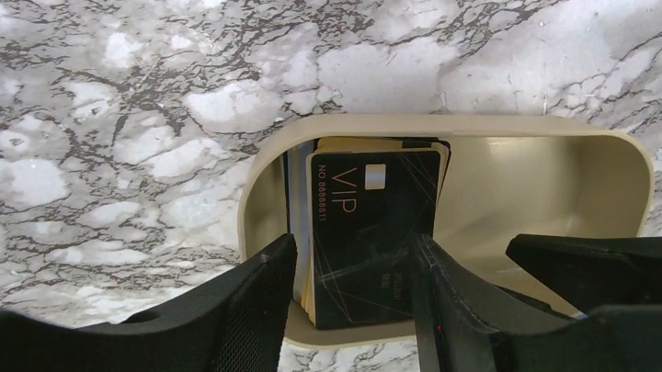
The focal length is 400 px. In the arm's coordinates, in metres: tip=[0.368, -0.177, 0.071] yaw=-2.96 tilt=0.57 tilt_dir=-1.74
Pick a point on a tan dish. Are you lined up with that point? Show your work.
Tan dish: at (550, 174)
Spot straight below the gripper: (343, 219)
Error right in the image: about 0.123 m
Error up in the image: about 0.002 m
Image right, in the arm's axes = (cos(yaw), sin(yaw)) = (cos(-2.96), sin(-2.96)) = (-0.984, -0.181)
Image up, in the arm's axes = (-sin(yaw), cos(yaw)) = (0.181, -0.984)
Move = error right * image right + error up * image up = 0.123 * (-0.984, -0.181) + 0.002 * (0.181, -0.984) = (-0.121, -0.024) m
Target = tip + move = (0.368, -0.177) + (-0.121, -0.024) = (0.247, -0.201) m
Distance to move = sqrt((-0.121)^2 + (-0.024)^2) = 0.123 m
Lined up (within 0.02 m)? 0.123 >= 0.02, so no
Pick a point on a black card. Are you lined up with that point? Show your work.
Black card: at (374, 189)
Spot straight below the gripper: (343, 219)
Error right in the image: about 0.014 m
Error up in the image: about 0.013 m
Image right, in the arm's axes = (cos(yaw), sin(yaw)) = (cos(-2.96), sin(-2.96)) = (-0.984, -0.181)
Image up, in the arm's axes = (-sin(yaw), cos(yaw)) = (0.181, -0.984)
Move = error right * image right + error up * image up = 0.014 * (-0.984, -0.181) + 0.013 * (0.181, -0.984) = (-0.011, -0.015) m
Target = tip + move = (0.368, -0.177) + (-0.011, -0.015) = (0.357, -0.192) m
Distance to move = sqrt((-0.011)^2 + (-0.015)^2) = 0.019 m
Lined up (within 0.02 m)? 0.019 < 0.02, so yes
